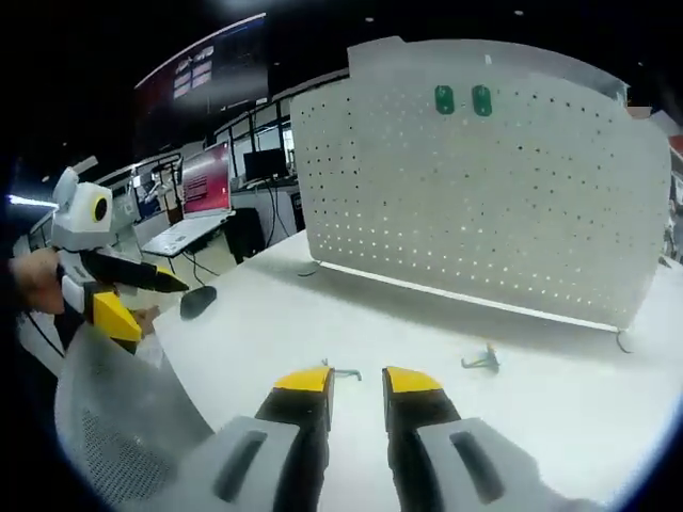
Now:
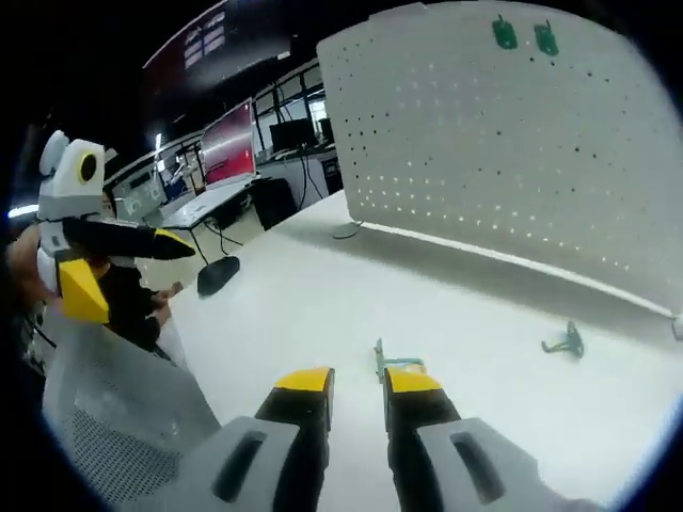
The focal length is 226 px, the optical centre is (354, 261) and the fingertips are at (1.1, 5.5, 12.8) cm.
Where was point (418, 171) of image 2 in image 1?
[367, 220]
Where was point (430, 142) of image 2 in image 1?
[381, 193]
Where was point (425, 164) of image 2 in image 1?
[375, 214]
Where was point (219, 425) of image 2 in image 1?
[211, 430]
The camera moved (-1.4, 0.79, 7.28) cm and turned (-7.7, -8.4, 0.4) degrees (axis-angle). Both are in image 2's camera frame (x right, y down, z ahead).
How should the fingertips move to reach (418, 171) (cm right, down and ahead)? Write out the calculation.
Same point in image 1: (367, 220)
Lens distortion: too large to triangulate
Estimated depth ≈ 29.4 cm
Right of the camera ≈ 9.1 cm
Down from the camera ≈ -12.9 cm
From the fingertips = (right, down, depth) - fingertips = (9.1, -12.9, 29.4) - (1.1, 5.5, 12.8) = (8.0, -18.4, 16.6) cm
Between the fingers? no
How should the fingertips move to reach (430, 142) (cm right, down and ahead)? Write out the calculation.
Same point in image 1: (381, 193)
Lens distortion: too large to triangulate
Estimated depth ≈ 25.8 cm
Right of the camera ≈ 10.1 cm
Down from the camera ≈ -15.9 cm
From the fingertips = (right, down, depth) - fingertips = (10.1, -15.9, 25.8) - (1.1, 5.5, 12.8) = (9.0, -21.4, 13.0) cm
Between the fingers? no
